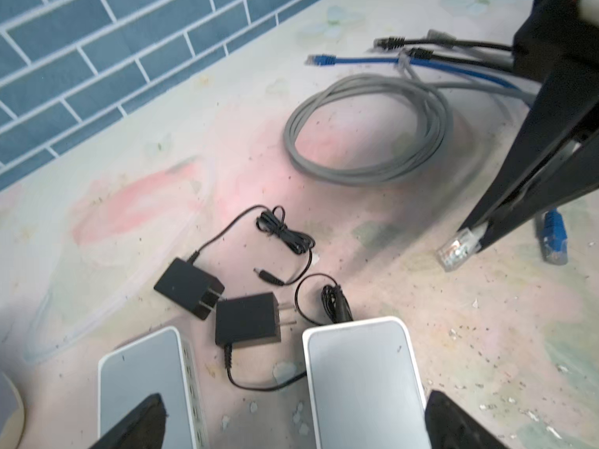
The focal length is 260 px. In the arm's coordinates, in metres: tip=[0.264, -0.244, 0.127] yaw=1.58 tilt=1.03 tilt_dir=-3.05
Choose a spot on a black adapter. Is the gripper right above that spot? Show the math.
Black adapter: at (191, 287)
Going straight down, the gripper lands at: (308, 414)
Error right in the image ≈ -0.101 m
Error up in the image ≈ 0.094 m
Image right, in the arm's axes = (cos(yaw), sin(yaw)) = (cos(1.58), sin(1.58)) = (-0.009, 1.000)
Image up, in the arm's axes = (-sin(yaw), cos(yaw)) = (-1.000, -0.009)
Move = error right × image right + error up × image up = -0.101 × (-0.009, 1.000) + 0.094 × (-1.000, -0.009) = (-0.093, -0.102) m
New position = tip + move = (0.264, -0.244) + (-0.093, -0.102) = (0.171, -0.346) m
Length of the move = √((-0.093)² + (-0.102)²) = 0.138 m
Lined up (within 0.02 m)? 0.138 ≥ 0.02, so no
